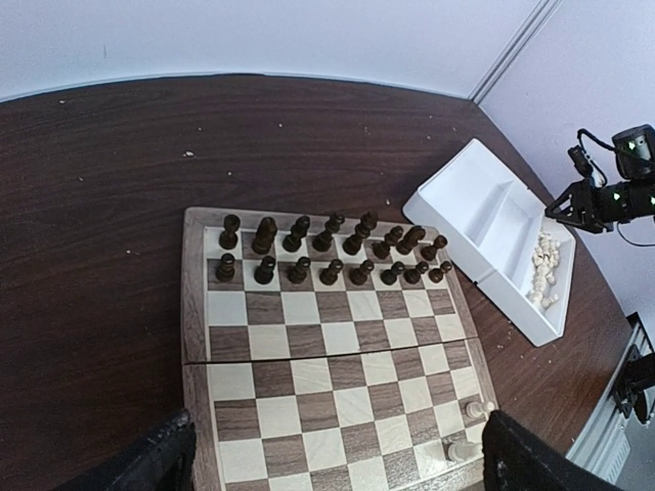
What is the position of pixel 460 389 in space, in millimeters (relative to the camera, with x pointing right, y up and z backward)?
(118, -128, -299)

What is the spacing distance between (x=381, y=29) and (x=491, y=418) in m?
0.66

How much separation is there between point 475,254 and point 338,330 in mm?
214

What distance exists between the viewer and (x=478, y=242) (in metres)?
0.46

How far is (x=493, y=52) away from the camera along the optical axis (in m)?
0.71

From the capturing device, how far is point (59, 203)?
10.39 inches

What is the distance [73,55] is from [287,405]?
0.51 m

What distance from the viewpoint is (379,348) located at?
0.29 m

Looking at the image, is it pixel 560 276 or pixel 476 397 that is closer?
pixel 476 397

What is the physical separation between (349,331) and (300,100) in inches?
14.61

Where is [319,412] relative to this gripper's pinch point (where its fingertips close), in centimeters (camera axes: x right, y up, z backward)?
(-1.4, -6.6, -14.9)

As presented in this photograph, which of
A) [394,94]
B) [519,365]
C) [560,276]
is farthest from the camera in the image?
[394,94]

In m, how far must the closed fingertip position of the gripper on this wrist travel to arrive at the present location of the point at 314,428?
0.16

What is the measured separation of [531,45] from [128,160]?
924 millimetres

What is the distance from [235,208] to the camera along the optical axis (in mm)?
343

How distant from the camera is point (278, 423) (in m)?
0.23

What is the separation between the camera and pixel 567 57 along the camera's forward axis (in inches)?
24.10

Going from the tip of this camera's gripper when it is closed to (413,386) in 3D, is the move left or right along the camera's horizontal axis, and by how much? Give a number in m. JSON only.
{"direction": "right", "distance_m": 0.067}

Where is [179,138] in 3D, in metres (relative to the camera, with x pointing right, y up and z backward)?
(-0.186, 0.139, -0.364)

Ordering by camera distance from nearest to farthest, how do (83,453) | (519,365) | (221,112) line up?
(83,453) → (519,365) → (221,112)

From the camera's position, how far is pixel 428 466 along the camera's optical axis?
24.7cm

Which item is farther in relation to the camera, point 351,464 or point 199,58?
point 199,58

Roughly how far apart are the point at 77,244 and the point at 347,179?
0.32m

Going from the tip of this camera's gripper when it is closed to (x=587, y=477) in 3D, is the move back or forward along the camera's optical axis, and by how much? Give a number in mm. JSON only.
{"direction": "back", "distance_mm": 42}

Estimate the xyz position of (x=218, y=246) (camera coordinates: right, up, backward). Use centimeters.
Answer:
(-10.2, 0.8, -28.5)

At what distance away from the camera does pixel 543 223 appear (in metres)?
0.56
